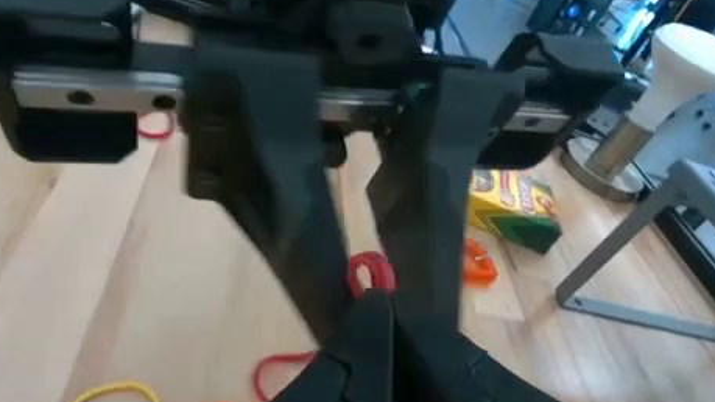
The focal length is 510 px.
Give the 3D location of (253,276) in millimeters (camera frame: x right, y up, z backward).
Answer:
(-62, -45, -297)

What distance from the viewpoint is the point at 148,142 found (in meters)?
0.353

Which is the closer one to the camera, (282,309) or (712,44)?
(282,309)

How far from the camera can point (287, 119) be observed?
12.3 cm

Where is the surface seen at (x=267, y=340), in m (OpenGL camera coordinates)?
(-0.049, -0.075, -0.266)

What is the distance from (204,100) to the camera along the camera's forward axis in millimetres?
123

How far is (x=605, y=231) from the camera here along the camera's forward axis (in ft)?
1.696

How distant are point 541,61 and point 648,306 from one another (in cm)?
36.6

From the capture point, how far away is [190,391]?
22.9 centimetres

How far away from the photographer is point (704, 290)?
502 millimetres

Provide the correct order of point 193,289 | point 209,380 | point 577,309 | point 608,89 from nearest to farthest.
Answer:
point 608,89 → point 209,380 → point 193,289 → point 577,309

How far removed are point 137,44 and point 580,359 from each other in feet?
1.119

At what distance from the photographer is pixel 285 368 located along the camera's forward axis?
25.8 cm

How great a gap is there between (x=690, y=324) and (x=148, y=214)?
1.481 ft

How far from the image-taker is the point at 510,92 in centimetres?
14.5

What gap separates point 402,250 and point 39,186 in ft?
0.802

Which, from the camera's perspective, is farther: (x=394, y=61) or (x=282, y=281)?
(x=394, y=61)

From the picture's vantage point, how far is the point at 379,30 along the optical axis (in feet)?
0.480

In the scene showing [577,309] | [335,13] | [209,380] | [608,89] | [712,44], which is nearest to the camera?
[335,13]

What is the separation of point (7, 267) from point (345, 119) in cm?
19.7

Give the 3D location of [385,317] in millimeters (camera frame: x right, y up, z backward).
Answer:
(5, -21, -89)

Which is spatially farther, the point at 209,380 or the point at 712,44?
the point at 712,44

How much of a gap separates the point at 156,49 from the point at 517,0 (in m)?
4.901
